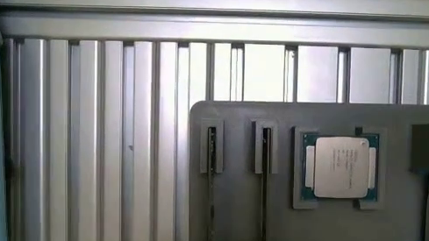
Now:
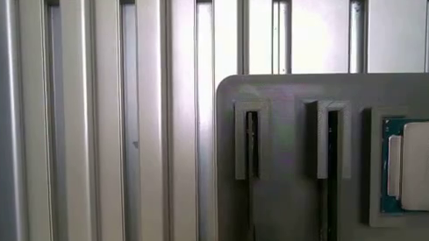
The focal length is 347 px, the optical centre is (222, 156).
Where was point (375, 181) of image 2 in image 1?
[296, 177]
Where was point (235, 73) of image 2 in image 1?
[203, 99]
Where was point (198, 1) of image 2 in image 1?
[179, 48]
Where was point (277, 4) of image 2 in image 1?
[236, 51]
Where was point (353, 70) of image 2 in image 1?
[287, 99]
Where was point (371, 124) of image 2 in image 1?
[295, 137]
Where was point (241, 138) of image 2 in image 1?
[204, 144]
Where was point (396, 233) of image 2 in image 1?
[313, 214]
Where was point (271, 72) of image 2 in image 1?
[229, 99]
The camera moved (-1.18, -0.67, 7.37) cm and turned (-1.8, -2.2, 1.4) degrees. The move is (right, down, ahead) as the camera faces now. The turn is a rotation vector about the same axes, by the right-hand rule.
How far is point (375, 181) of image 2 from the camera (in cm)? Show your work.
Same point in image 1: (296, 177)
Lens distortion: small
Corrected for the turn = (296, 177) rotated by (1.8, 2.2, -1.4) degrees = (310, 164)
Shift in x = 310 - 375 = -65 px
Pixels from centre = 310 - 222 = 88 px
Depth = (focal length · move right - pixels from centre · move ahead) / shift = (347 · (-1.18) - 88 · 7.37) / (-65) = (-409.46 - 648.56) / (-65) = -1058.02 / (-65) = 16.3 cm
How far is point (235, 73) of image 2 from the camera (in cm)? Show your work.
Same point in image 1: (203, 99)
Lens distortion: small
Corrected for the turn = (203, 99) rotated by (1.8, 2.2, -1.4) degrees = (215, 88)
Shift in x = 215 - 235 = -20 px
Pixels from centre = 215 - 222 = -7 px
Depth = (focal length · move right - pixels from centre · move ahead) / shift = (347 · (-1.18) - (-7) · 7.37) / (-20) = (-409.46 - (-51.59)) / (-20) = -357.87 / (-20) = 17.9 cm
